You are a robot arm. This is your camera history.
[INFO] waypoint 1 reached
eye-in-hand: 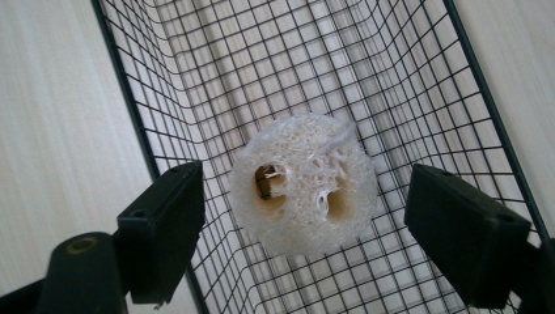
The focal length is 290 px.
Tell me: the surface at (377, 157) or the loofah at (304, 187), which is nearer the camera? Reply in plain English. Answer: Between the surface at (377, 157) and the loofah at (304, 187), the one closer to the camera is the loofah at (304, 187).
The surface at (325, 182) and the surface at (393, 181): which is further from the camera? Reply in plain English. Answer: Comparing how far the surface at (325, 182) and the surface at (393, 181) are from the camera, the farther is the surface at (393, 181).
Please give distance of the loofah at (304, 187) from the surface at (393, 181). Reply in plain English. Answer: Going straight from the loofah at (304, 187) to the surface at (393, 181) covers 10.5 cm.
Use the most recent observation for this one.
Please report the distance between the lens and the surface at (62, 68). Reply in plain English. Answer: The z-distance from the camera to the surface at (62, 68) is 20.8 cm.
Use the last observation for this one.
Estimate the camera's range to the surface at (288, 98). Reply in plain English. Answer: The surface at (288, 98) is at a depth of 20.1 cm.
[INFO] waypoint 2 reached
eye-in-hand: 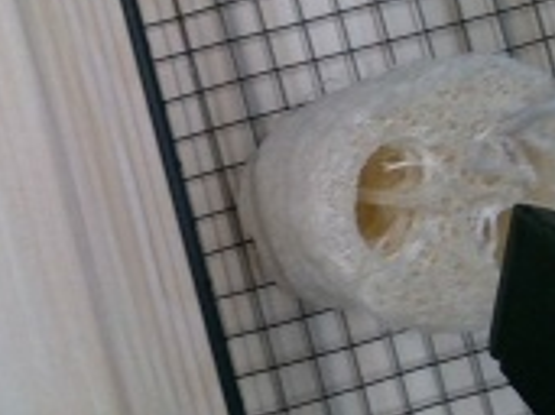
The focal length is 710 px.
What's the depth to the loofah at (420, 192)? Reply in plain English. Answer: Along the camera's viewing axis, the loofah at (420, 192) is 15.9 cm out.
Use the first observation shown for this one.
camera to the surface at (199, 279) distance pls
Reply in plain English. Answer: In camera coordinates, the surface at (199, 279) has a depth of 19.9 cm.
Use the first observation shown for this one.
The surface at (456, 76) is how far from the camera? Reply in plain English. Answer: Along the camera's viewing axis, the surface at (456, 76) is 19.8 cm out.
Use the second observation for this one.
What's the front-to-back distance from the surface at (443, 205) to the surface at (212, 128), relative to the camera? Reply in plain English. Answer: Measured from the camera, the surface at (212, 128) sits behind the surface at (443, 205) by 7.1 cm.
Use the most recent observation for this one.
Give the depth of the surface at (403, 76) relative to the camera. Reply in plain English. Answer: The distance between the lens and the surface at (403, 76) is 15.6 cm.
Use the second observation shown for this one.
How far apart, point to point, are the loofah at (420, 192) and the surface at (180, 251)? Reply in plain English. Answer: The segment joining the loofah at (420, 192) and the surface at (180, 251) has a length of 9.5 cm.
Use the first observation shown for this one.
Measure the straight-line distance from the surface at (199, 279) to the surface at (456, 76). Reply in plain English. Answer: The direct distance between the surface at (199, 279) and the surface at (456, 76) works out to 23.0 cm.
